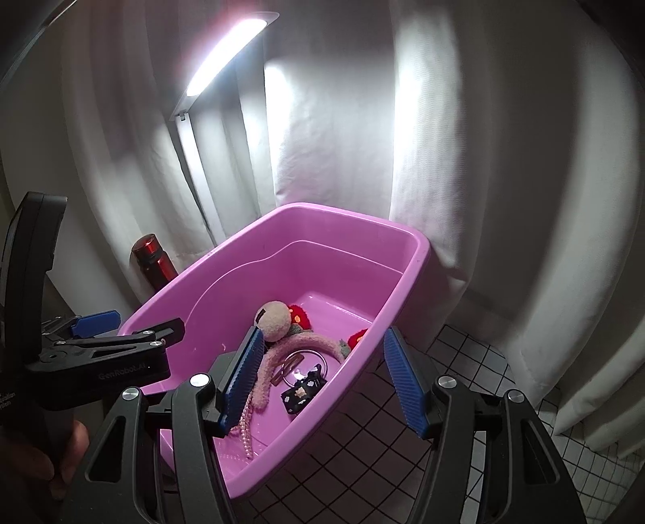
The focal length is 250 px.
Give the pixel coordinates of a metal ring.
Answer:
(311, 365)

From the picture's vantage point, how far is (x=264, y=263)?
395 mm

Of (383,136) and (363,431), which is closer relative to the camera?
(363,431)

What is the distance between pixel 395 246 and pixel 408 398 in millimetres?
264

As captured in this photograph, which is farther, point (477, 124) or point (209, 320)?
point (209, 320)

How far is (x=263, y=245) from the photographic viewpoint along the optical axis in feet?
1.256

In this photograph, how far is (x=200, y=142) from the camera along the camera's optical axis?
0.413 m

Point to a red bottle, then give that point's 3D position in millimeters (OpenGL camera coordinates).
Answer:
[153, 262], at (-349, 26, -421)

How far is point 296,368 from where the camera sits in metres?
0.374

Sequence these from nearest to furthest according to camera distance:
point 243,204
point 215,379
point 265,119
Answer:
point 215,379 → point 265,119 → point 243,204

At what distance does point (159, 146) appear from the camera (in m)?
0.367

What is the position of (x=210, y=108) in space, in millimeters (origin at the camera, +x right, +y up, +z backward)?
(-238, 348, -391)

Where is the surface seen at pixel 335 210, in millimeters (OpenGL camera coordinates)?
(17, 97, -363)

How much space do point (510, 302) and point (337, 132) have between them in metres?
0.367

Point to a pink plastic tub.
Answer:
[407,258]

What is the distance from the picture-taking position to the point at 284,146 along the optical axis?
0.328 m

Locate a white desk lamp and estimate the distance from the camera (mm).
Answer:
(190, 153), 400 mm

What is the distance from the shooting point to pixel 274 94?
28.3 centimetres

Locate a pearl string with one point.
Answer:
(246, 431)

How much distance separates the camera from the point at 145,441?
49mm

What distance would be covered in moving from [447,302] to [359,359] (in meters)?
0.199

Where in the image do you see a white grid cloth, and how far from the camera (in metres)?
[464, 363], 0.338 metres

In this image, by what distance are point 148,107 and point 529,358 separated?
773mm
